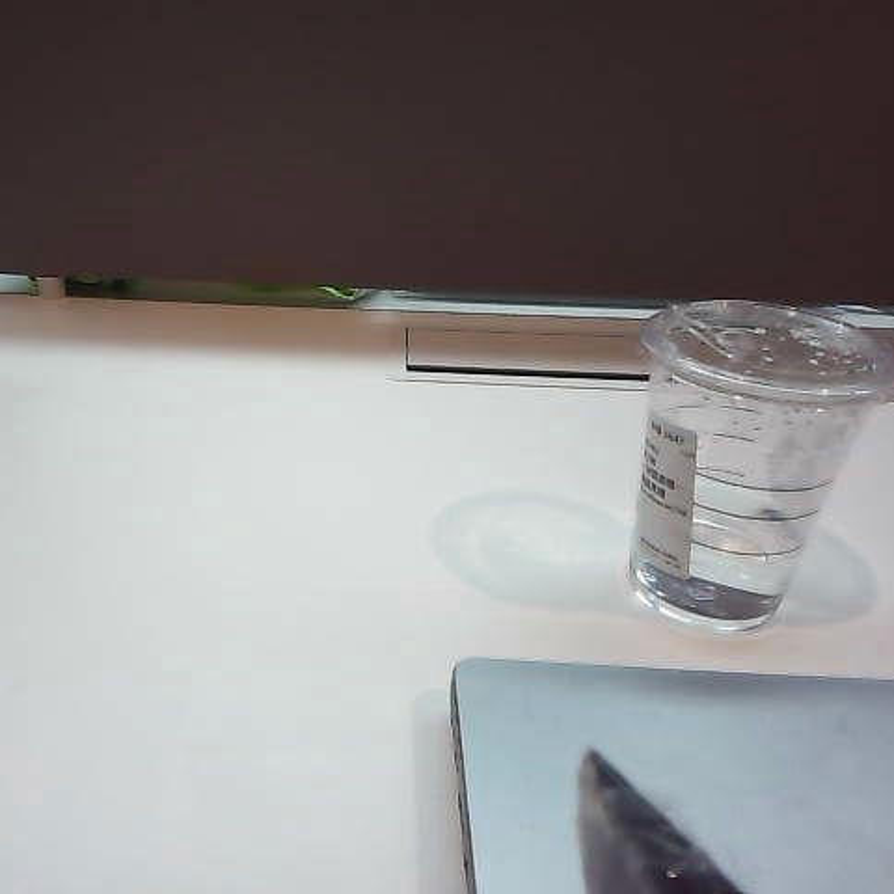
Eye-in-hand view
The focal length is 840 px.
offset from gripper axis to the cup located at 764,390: right by 16.4 centimetres, down by 5.0 centimetres
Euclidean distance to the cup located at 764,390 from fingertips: 27.4 centimetres
